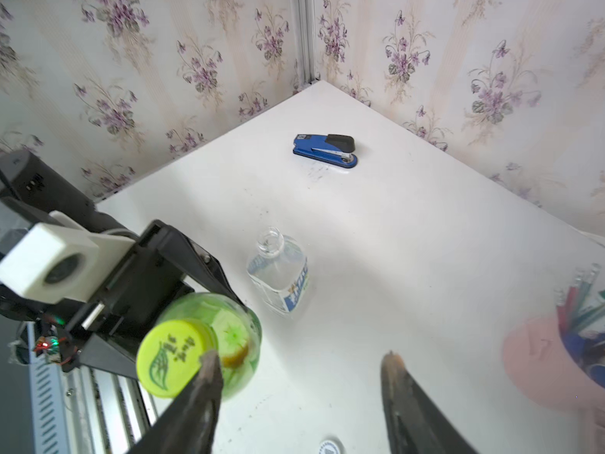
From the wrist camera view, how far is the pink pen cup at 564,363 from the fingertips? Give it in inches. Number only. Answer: 14.3
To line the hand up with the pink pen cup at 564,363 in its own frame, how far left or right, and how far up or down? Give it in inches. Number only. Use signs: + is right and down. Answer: [11.6, 6.8]
